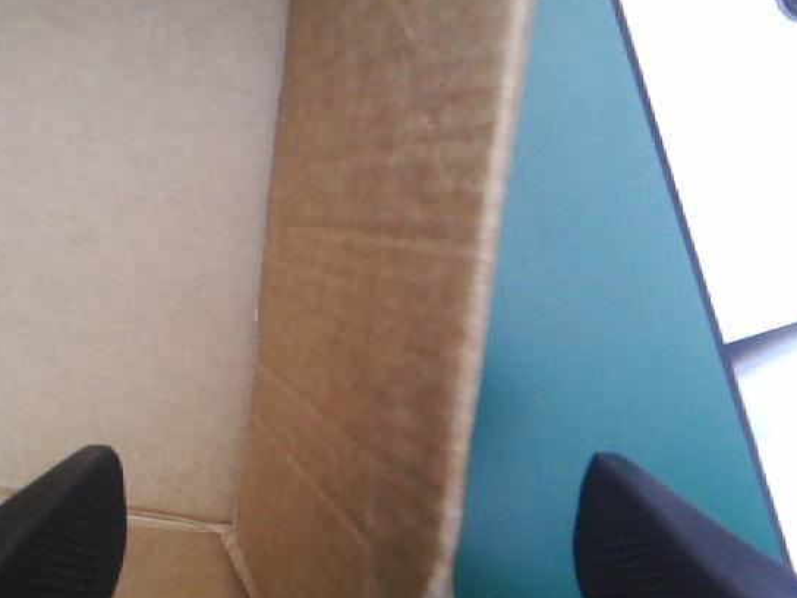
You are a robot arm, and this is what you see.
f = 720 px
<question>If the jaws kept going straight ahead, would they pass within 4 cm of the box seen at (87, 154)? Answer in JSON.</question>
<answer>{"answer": false}</answer>
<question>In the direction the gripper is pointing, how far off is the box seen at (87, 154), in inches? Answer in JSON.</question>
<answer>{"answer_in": 3.8}</answer>
